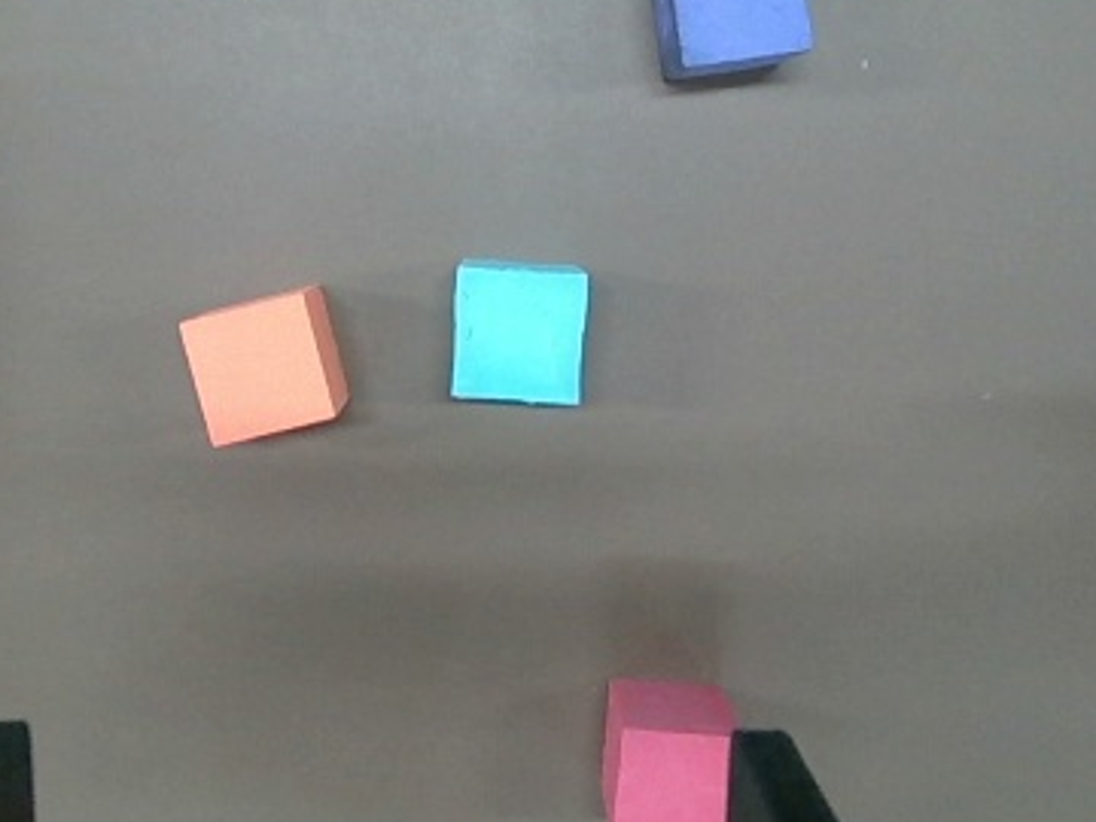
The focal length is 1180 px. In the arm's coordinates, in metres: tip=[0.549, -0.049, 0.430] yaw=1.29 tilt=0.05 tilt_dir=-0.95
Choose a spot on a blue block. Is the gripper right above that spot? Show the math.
Blue block: at (522, 312)
Going straight down, the gripper lands at: (464, 339)
Error right in the picture ≈ 0.027 m
Error up in the picture ≈ 0.012 m
Picture right, in the arm's axes = (cos(yaw), sin(yaw)) = (cos(1.29), sin(1.29)) = (0.277, 0.961)
Picture up, in the arm's axes = (-sin(yaw), cos(yaw)) = (-0.961, 0.277)
Move = error right × picture right + error up × picture up = 0.027 × (0.277, 0.961) + 0.012 × (-0.961, 0.277) = (-0.004, 0.029) m
New position = tip + move = (0.549, -0.049) + (-0.004, 0.029) = (0.545, -0.020) m
Length of the move = √((-0.004)² + 0.029²) = 0.029 m
Lined up (within 0.02 m)? 0.029 ≥ 0.02, so no
